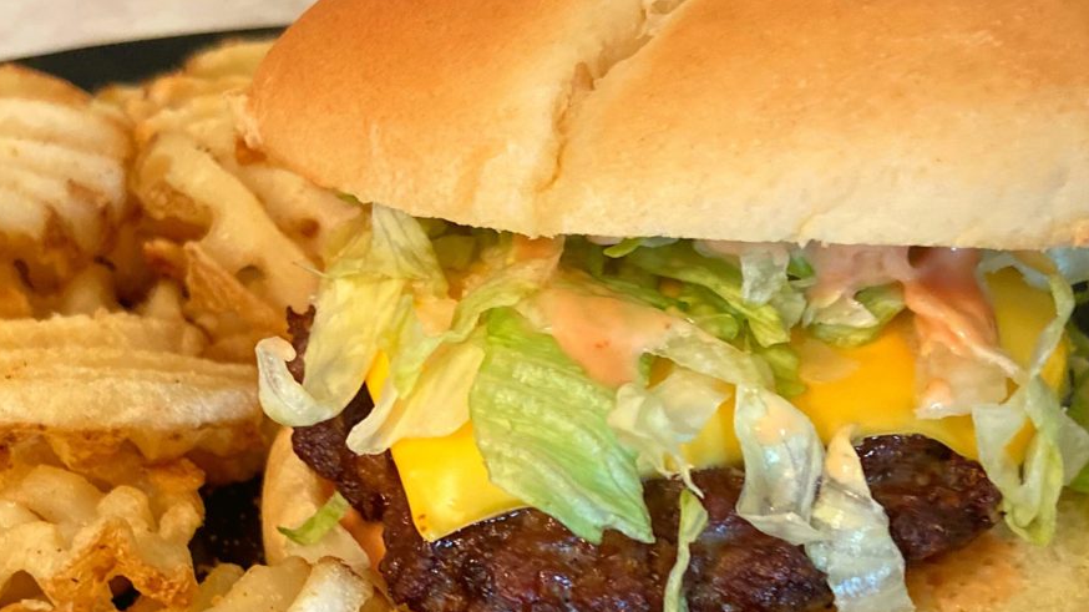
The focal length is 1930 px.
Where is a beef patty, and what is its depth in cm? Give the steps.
Location: (627, 575)
Edges: (383, 565), (994, 519)
Apparent size = sqrt((994 - 383)^2 + (565 - 519)^2) = 613 px
Actual size ≈ 8.2 cm
Distance from the camera = focal length * actual size / apparent size = 1930 * 8.2 / 613 = 25.8 cm
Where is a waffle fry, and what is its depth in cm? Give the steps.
Location: (224, 205)
Edges: (176, 74), (273, 332)
Apparent size = sqrt((273 - 176)^2 + (332 - 74)^2) = 276 px
Actual size ≈ 4.6 cm
Distance from the camera = focal length * actual size / apparent size = 1930 * 4.6 / 276 = 32.2 cm
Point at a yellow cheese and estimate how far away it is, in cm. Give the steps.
Location: (827, 406)
Edges: (404, 489), (1062, 345)
Apparent size = sqrt((1062 - 404)^2 + (489 - 345)^2) = 674 px
Actual size ≈ 9.0 cm
Distance from the camera = focal length * actual size / apparent size = 1930 * 9.0 / 674 = 25.8 cm
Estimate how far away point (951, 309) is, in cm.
25.8
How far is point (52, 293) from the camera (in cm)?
31.8
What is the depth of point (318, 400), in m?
0.280
